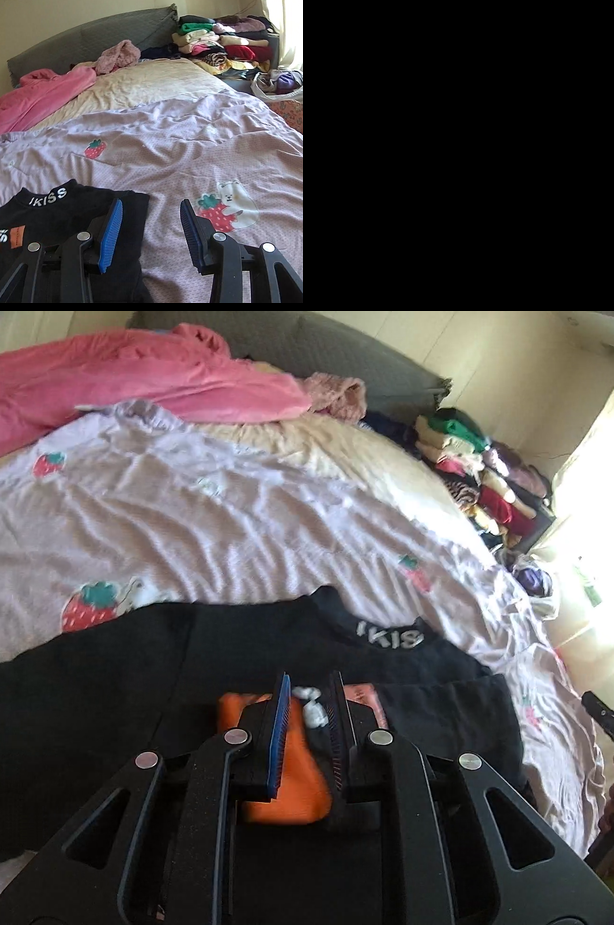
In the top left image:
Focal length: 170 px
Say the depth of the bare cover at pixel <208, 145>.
32.6 cm

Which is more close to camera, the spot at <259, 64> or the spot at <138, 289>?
the spot at <138, 289>

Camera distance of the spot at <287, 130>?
32.6 cm

